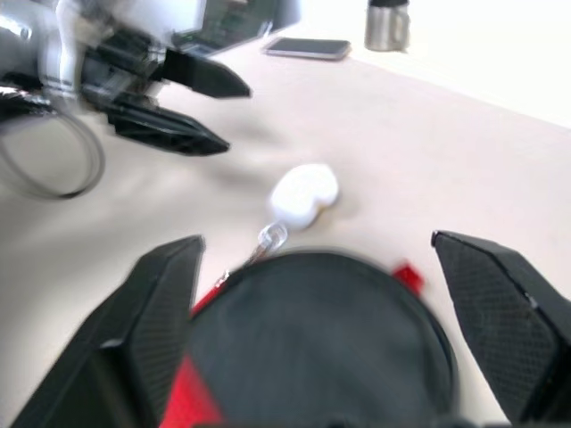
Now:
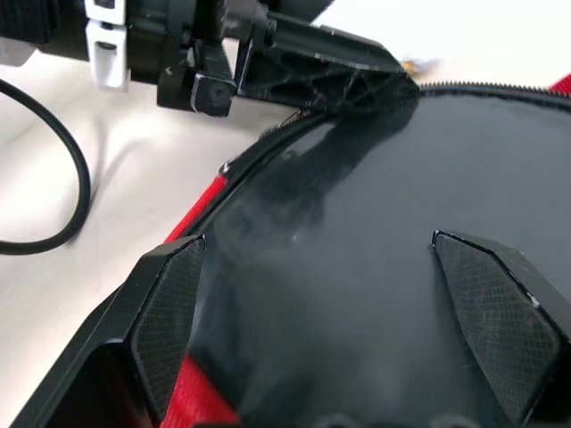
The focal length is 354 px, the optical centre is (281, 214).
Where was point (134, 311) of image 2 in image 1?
on the gripper
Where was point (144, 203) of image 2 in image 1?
hidden
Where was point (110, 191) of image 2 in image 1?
hidden
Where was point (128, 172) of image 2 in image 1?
hidden
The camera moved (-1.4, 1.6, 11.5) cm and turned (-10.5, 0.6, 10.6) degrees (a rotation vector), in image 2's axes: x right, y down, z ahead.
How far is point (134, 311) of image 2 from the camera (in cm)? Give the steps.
Same point in image 1: it moves with the camera, so can't triangulate
Depth by eye ≈ 6.3 cm
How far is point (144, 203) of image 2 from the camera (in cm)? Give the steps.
Same point in image 1: hidden, so can't triangulate
Depth by eye ≈ 18.4 cm
